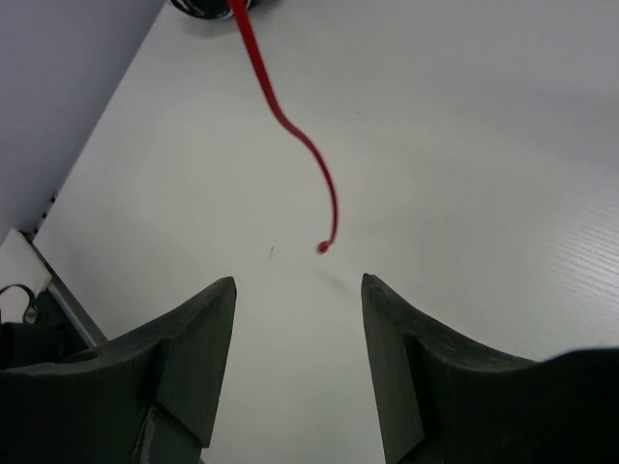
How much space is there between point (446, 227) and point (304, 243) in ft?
0.395

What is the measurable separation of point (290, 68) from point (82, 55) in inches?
16.19

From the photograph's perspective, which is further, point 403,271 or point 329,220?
point 329,220

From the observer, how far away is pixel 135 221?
0.470 m

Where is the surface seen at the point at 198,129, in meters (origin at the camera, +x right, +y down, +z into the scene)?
(-0.136, -0.128, 0.459)

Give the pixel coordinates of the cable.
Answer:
(281,118)

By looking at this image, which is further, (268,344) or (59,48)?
(59,48)

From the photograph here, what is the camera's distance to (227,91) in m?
0.452

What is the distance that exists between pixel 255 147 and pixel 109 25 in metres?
0.426

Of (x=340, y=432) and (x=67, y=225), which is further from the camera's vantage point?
(x=67, y=225)

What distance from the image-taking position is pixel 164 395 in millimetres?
78

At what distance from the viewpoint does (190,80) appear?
19.63 inches

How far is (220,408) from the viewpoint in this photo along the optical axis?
329mm

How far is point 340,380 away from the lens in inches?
11.17

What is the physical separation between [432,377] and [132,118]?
23.14 inches

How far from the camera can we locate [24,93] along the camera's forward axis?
57.5 cm

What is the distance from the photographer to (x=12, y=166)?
60.2cm

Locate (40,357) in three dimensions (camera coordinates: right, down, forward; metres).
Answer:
(-0.309, 0.139, 0.430)
